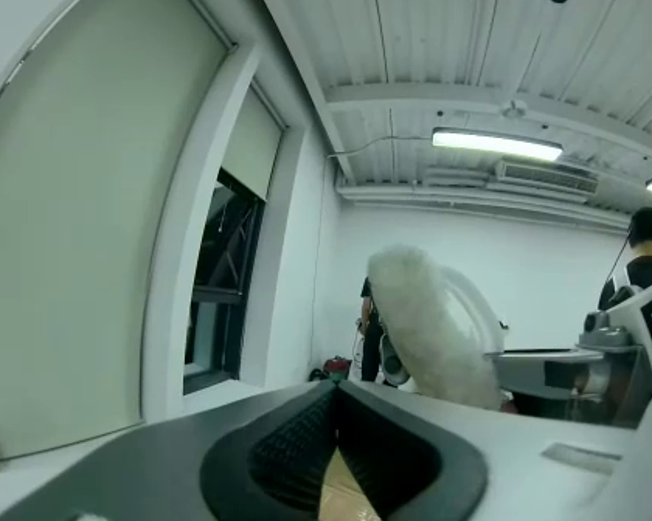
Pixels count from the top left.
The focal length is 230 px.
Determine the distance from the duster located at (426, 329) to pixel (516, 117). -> 2.05 m
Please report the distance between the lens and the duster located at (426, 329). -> 0.17 m
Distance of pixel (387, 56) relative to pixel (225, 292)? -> 2.12 m
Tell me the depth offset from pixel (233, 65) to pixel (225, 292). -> 0.48 m
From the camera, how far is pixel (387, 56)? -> 1.42 m
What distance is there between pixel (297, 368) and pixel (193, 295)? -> 1.29 m
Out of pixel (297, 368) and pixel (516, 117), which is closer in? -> Pixel (516, 117)
